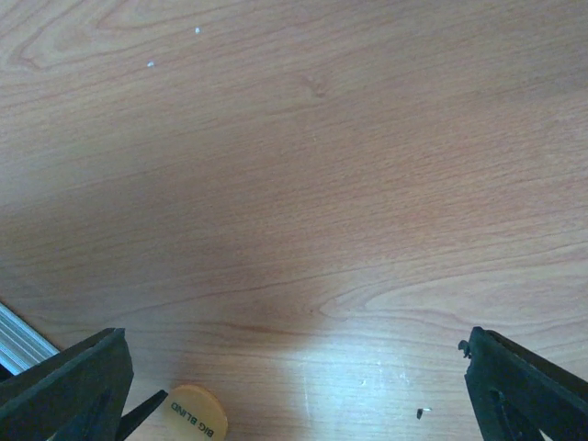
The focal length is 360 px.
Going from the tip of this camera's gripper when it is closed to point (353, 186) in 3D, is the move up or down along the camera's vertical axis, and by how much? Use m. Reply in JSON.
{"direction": "up", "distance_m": 0.051}

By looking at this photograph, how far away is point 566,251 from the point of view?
0.558 ft

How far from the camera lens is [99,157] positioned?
9.23 inches

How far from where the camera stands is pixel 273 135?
200mm

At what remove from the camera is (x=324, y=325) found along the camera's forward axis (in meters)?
0.210

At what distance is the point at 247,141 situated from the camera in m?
0.205

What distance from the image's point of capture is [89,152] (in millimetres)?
236

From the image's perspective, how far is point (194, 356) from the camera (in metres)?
0.240

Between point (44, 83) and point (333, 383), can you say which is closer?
point (333, 383)

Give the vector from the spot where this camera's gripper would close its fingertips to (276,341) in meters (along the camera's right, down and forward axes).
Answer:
(-0.012, 0.041, 0.126)

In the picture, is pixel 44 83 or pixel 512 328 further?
pixel 44 83

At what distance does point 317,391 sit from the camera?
0.219 metres

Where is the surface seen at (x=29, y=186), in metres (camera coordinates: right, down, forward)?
(-0.190, -0.024, 0.255)

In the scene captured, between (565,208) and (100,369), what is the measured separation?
0.642 feet

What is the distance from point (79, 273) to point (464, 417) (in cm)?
26.5

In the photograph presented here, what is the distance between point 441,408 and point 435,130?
0.152 meters

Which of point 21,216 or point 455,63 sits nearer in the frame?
point 455,63

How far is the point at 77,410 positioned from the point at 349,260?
0.485 ft

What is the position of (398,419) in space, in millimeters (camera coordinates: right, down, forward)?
(60, 116, 208)

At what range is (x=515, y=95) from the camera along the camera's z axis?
0.541ft

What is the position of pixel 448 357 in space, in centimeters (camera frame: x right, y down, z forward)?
(8.4, 7.5, 19.4)

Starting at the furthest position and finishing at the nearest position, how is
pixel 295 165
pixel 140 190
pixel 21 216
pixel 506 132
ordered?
pixel 21 216 > pixel 140 190 > pixel 295 165 > pixel 506 132

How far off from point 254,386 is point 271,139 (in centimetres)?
15.6

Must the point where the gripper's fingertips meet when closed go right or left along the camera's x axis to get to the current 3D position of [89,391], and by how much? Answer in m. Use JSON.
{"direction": "left", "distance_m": 0.045}

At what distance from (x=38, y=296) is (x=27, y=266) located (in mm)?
24

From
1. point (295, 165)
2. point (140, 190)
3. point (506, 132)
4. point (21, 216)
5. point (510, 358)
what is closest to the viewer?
point (510, 358)

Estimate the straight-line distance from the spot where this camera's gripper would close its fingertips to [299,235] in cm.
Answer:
11.3
